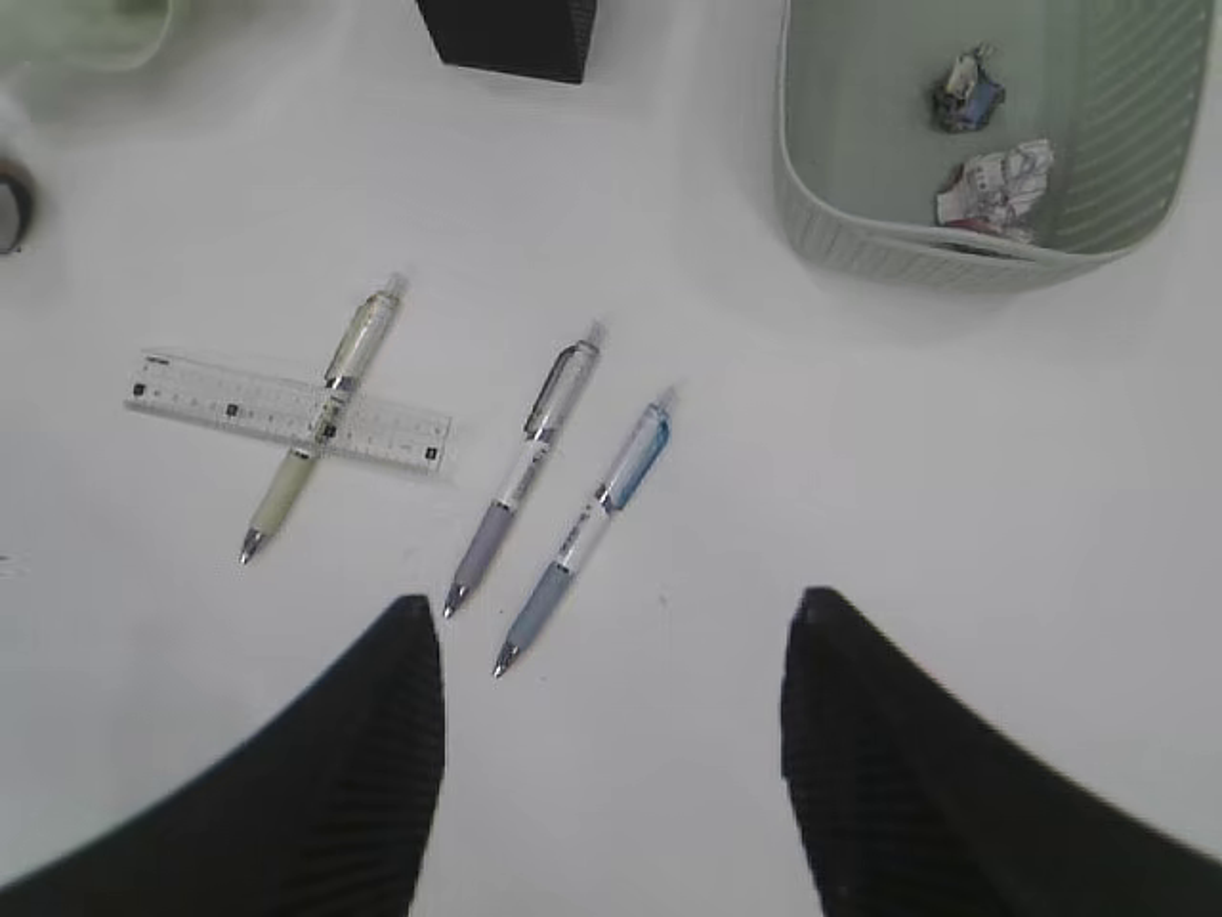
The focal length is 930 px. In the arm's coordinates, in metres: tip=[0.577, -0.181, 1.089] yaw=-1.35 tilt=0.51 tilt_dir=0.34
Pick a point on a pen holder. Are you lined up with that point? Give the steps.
Pen holder: pixel (537, 39)
Spot straight below the gripper: (641, 528)
Offset right in the image ≈ -0.045 m
Offset up in the image ≈ 0.224 m
Image right, in the arm's axes = (cos(yaw), sin(yaw)) = (cos(-1.35), sin(-1.35)) = (0.219, -0.976)
Image up, in the arm's axes = (-sin(yaw), cos(yaw)) = (0.976, 0.219)
Move = offset right × image right + offset up × image up = -0.045 × (0.219, -0.976) + 0.224 × (0.976, 0.219) = (0.209, 0.093) m
Target = tip + move = (0.577, -0.181) + (0.209, 0.093) = (0.786, -0.088) m
Distance to move = √(0.209² + 0.093²) = 0.229 m
Lined up (within 0.02 m)? 0.229 ≥ 0.02, so no
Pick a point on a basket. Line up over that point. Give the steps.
Basket: pixel (1100, 75)
Spot straight below the gripper: (641, 528)
Offset right in the image ≈ 0.213 m
Offset up in the image ≈ 0.205 m
Image right, in the arm's axes = (cos(yaw), sin(yaw)) = (cos(-1.35), sin(-1.35)) = (0.219, -0.976)
Image up, in the arm's axes = (-sin(yaw), cos(yaw)) = (0.976, 0.219)
Move = offset right × image right + offset up × image up = 0.213 × (0.219, -0.976) + 0.205 × (0.976, 0.219) = (0.247, -0.163) m
Target = tip + move = (0.577, -0.181) + (0.247, -0.163) = (0.824, -0.344) m
Distance to move = √(0.247² + (-0.163)²) = 0.296 m
Already lined up (within 0.02 m)? 0.296 ≥ 0.02, so no
